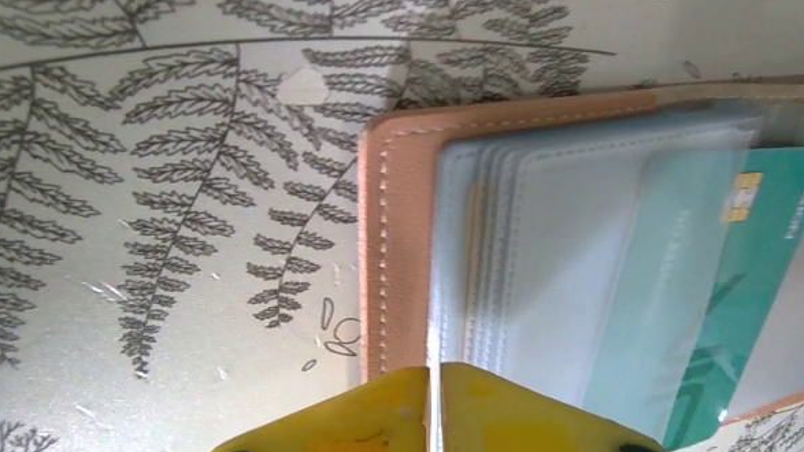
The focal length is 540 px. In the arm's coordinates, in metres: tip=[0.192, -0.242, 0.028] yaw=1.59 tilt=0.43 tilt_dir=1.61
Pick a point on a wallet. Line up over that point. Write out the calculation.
Wallet: pixel (545, 236)
Going straight down, the gripper lands at: (407, 344)
Gap right in the image ≈ 0.025 m
Gap up in the image ≈ 0.023 m
Image right, in the arm's axes = (cos(yaw), sin(yaw)) = (cos(1.59), sin(1.59)) = (-0.019, 1.000)
Image up, in the arm's axes = (-sin(yaw), cos(yaw)) = (-1.000, -0.019)
Move = gap right * image right + gap up * image up = 0.025 * (-0.019, 1.000) + 0.023 * (-1.000, -0.019) = (-0.023, 0.025) m
New position = tip + move = (0.192, -0.242) + (-0.023, 0.025) = (0.169, -0.217) m
Distance to move = sqrt((-0.023)^2 + 0.025^2) = 0.034 m
Lined up before moving (within 0.02 m)? 0.034 >= 0.02, so no
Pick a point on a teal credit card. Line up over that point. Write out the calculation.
Teal credit card: pixel (780, 186)
Going straight down, the gripper lands at: (407, 344)
Gap right in the image ≈ 0.084 m
Gap up in the image ≈ 0.021 m
Image right, in the arm's axes = (cos(yaw), sin(yaw)) = (cos(1.59), sin(1.59)) = (-0.019, 1.000)
Image up, in the arm's axes = (-sin(yaw), cos(yaw)) = (-1.000, -0.019)
Move = gap right * image right + gap up * image up = 0.084 * (-0.019, 1.000) + 0.021 * (-1.000, -0.019) = (-0.023, 0.084) m
New position = tip + move = (0.192, -0.242) + (-0.023, 0.084) = (0.169, -0.158) m
Distance to move = sqrt((-0.023)^2 + 0.084^2) = 0.087 m
Lined up before moving (within 0.02 m)? 0.087 >= 0.02, so no
